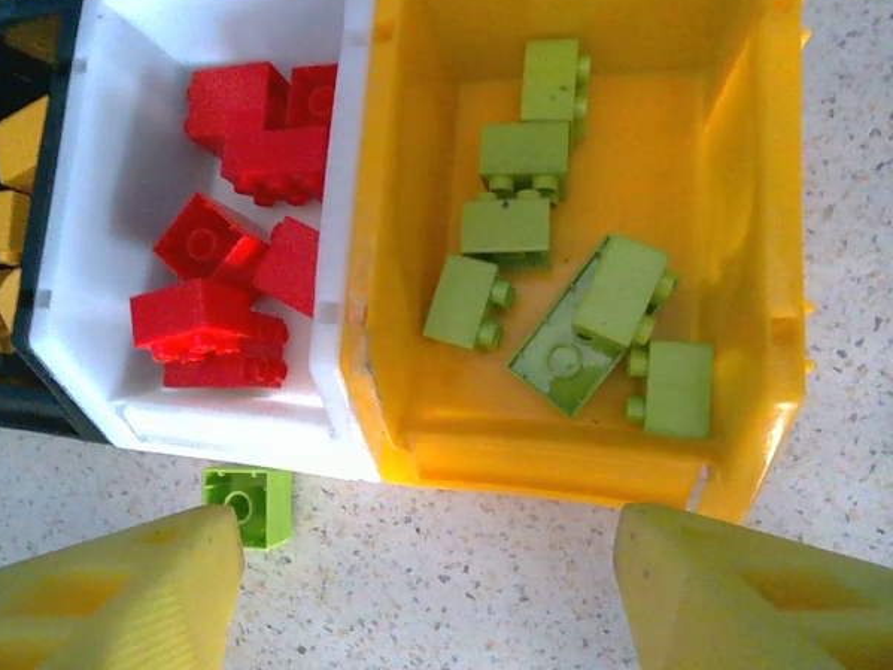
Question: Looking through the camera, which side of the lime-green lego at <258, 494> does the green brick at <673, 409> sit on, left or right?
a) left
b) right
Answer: b

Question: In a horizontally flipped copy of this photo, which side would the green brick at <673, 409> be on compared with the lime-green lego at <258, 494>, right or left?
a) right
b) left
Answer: b

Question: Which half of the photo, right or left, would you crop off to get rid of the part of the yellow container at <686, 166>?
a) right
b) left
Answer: a

